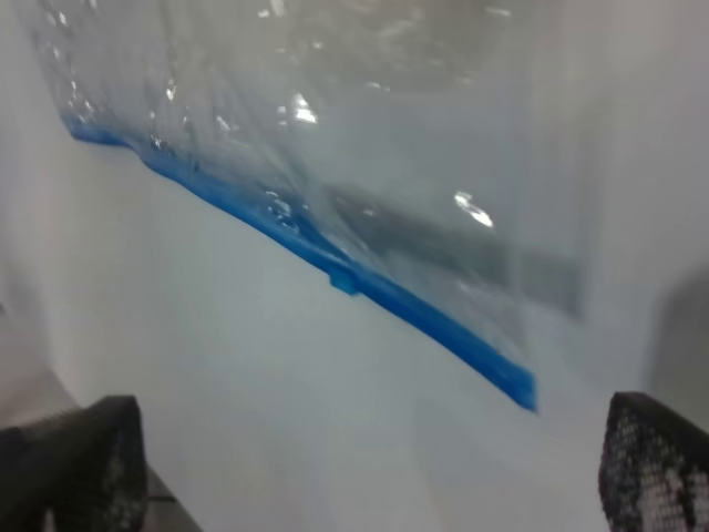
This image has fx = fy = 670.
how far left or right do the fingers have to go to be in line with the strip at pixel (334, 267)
0.7 centimeters left.

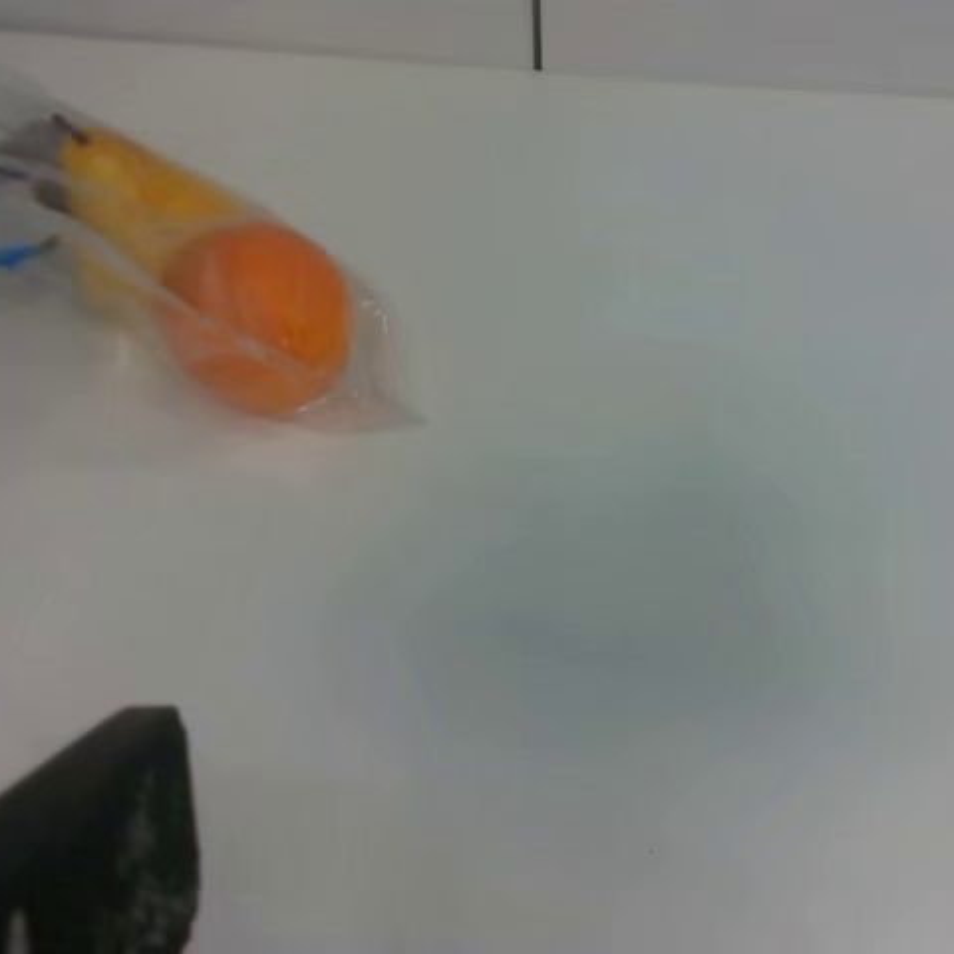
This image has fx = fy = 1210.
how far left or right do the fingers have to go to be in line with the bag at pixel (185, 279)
14.9 centimeters left.

